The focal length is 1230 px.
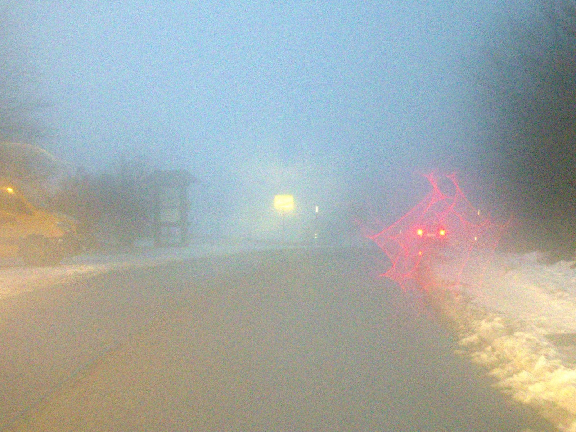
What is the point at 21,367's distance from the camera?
35.8 feet

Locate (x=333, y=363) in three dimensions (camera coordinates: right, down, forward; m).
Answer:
(0.43, 1.38, 11.65)

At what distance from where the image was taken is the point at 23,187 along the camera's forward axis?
2964 centimetres

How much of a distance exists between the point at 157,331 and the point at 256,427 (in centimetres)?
565

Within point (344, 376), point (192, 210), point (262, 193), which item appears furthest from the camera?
point (262, 193)

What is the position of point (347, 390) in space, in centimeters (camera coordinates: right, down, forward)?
(48, 140, 999)

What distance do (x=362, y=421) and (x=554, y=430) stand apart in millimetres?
1304

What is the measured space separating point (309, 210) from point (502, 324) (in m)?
50.4

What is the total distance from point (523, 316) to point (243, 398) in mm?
6362

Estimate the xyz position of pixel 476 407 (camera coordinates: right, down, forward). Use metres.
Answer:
(1.43, 1.44, 9.40)

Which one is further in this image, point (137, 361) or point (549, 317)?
point (549, 317)

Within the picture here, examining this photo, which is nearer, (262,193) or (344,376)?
(344,376)

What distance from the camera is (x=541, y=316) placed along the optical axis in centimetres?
1515

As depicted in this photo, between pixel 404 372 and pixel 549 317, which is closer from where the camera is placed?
pixel 404 372

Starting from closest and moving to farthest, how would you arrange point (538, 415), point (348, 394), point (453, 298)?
point (538, 415) → point (348, 394) → point (453, 298)

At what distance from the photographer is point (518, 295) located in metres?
19.3

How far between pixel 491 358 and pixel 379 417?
11.5ft

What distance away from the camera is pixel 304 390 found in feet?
32.5

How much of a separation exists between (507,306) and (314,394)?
24.4 ft

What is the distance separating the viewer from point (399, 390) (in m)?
10.1

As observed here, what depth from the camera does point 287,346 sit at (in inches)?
507

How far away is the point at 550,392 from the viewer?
31.2 feet

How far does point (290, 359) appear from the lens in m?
12.0
